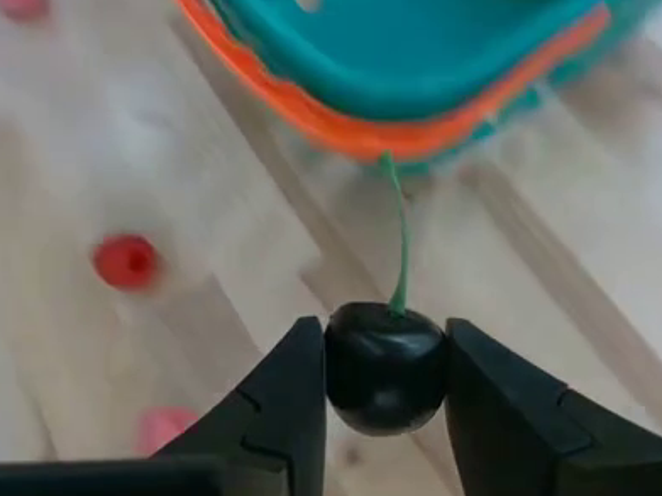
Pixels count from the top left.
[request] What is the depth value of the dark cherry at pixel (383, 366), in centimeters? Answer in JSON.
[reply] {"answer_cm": 9.8}
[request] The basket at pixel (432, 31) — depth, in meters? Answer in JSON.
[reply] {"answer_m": 0.277}
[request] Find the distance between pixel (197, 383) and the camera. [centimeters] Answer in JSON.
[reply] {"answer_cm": 22.5}
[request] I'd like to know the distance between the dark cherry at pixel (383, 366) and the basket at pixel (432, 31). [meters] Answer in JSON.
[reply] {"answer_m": 0.226}
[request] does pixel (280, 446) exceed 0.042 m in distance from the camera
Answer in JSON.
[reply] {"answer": true}
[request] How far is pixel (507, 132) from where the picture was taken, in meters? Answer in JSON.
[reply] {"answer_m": 0.250}
